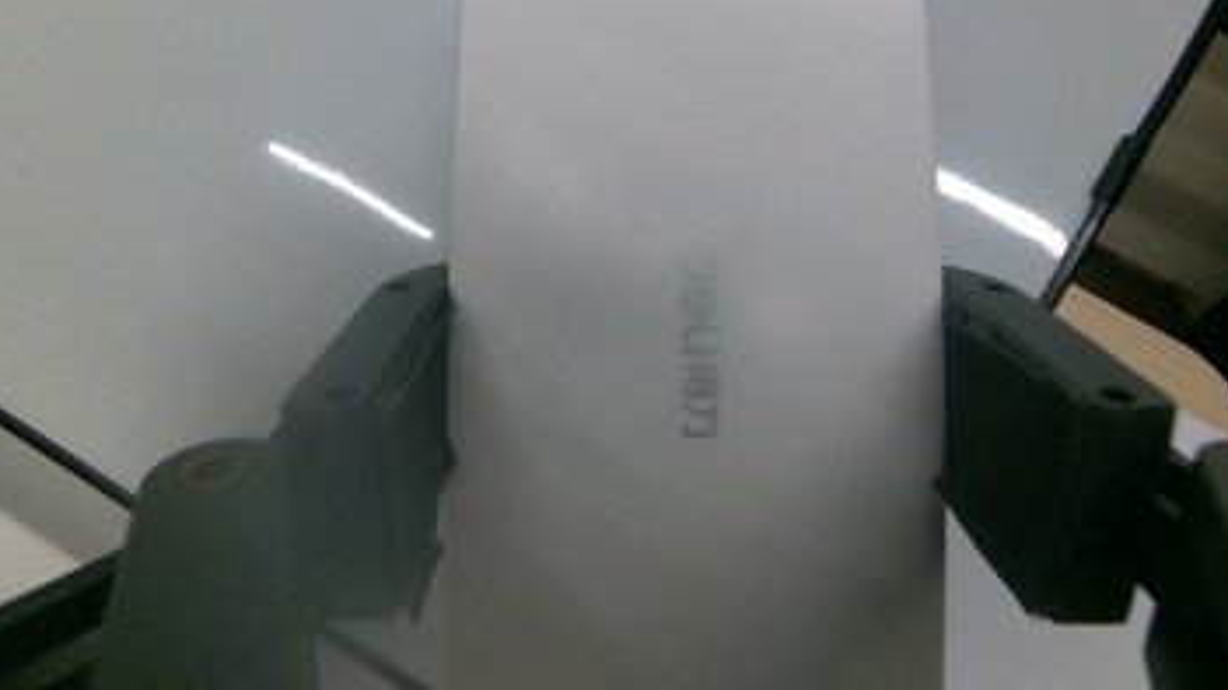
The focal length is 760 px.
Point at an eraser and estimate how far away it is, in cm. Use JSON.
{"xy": [690, 201], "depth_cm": 9.1}
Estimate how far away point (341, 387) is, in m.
0.072
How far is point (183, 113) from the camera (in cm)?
14.5
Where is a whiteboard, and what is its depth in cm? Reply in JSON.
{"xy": [141, 61], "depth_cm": 14.7}
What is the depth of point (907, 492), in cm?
8.9
